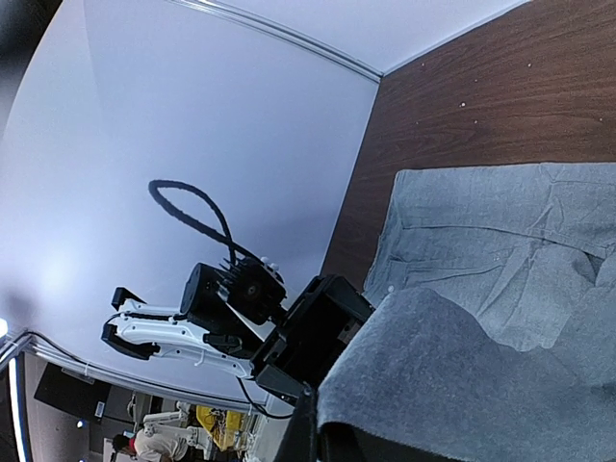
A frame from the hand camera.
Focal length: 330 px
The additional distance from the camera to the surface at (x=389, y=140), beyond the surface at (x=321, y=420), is 60.3 cm.
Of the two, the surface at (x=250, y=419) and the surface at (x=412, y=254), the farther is the surface at (x=250, y=419).
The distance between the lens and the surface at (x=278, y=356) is 25.0 cm.
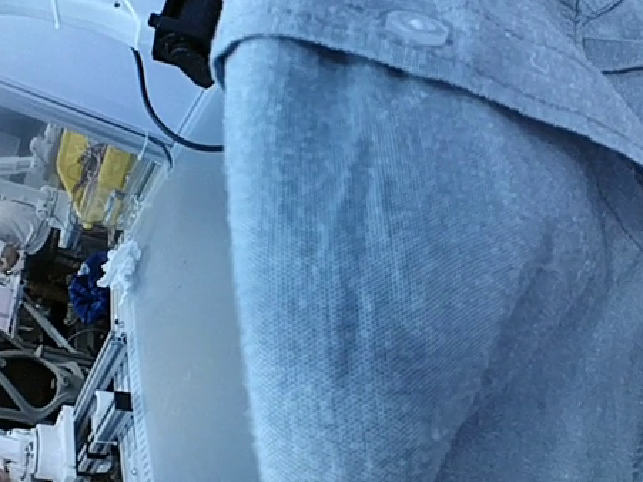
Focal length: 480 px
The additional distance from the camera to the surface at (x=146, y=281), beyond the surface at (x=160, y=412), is 14.8 cm.
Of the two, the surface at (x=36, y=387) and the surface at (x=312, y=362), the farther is the surface at (x=36, y=387).
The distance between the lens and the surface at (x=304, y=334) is 7.2 cm.
